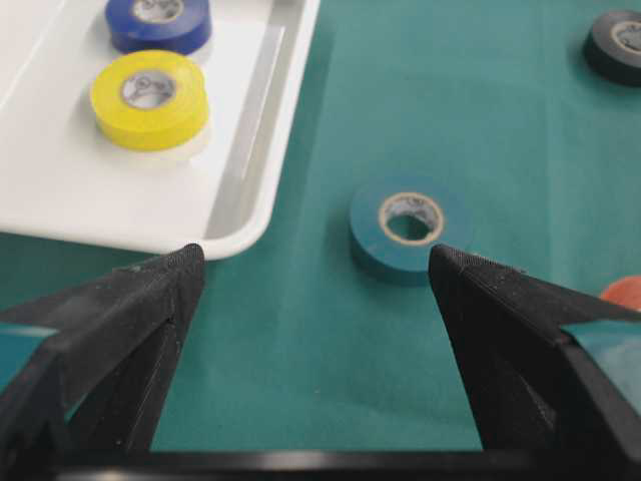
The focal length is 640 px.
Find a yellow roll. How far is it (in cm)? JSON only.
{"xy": [150, 105], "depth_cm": 42.0}
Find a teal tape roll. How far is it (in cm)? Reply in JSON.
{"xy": [393, 258], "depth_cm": 35.9}
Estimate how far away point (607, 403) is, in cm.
9.0
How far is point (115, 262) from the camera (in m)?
0.369
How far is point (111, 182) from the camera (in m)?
0.403
